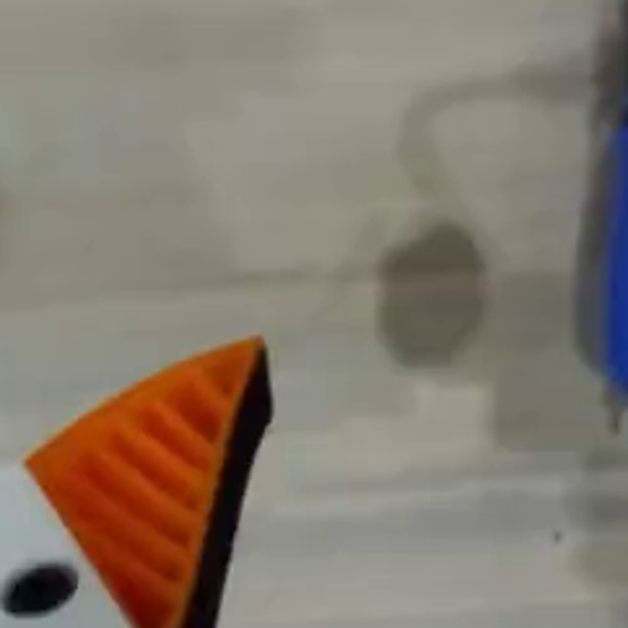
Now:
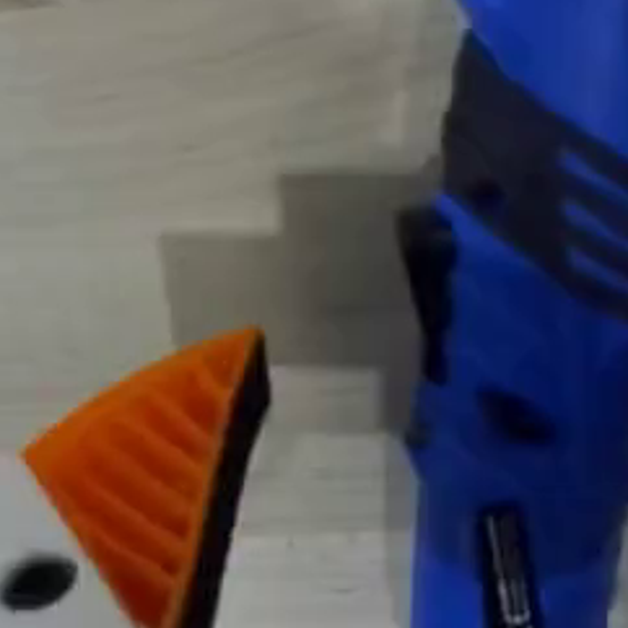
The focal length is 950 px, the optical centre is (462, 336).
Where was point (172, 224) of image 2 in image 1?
[475, 50]
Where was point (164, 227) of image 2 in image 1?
[470, 52]
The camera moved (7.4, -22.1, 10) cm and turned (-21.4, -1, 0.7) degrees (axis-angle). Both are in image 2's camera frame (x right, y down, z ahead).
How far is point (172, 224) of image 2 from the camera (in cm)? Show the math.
Same point in image 1: (475, 50)
Lens distortion: small
With the camera's turn undone = (475, 50) rotated by (21.4, 1, -0.7) degrees = (490, -411)
Parallax in y = -411 − 224 = -635 px
Pixels from centre = -411 − 336 = -747 px
Depth = (focal length × move down − pixels from centre × move ahead) ÷ parallax = (950 × (-22.1) − (-747) × 10) ÷ (-635) = (-20995 − (-7470)) ÷ (-635) = -13525 ÷ (-635) = 21.3 cm
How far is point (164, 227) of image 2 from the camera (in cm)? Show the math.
Same point in image 1: (470, 52)
Lens distortion: small
With the camera's turn undone = (470, 52) rotated by (21.4, 1, -0.7) degrees = (484, -408)
Parallax in y = -408 − 227 = -635 px
Pixels from centre = -408 − 336 = -744 px
Depth = (focal length × move down − pixels from centre × move ahead) ÷ parallax = (950 × (-22.1) − (-744) × 10) ÷ (-635) = (-20995 − (-7440)) ÷ (-635) = -13555 ÷ (-635) = 21.3 cm
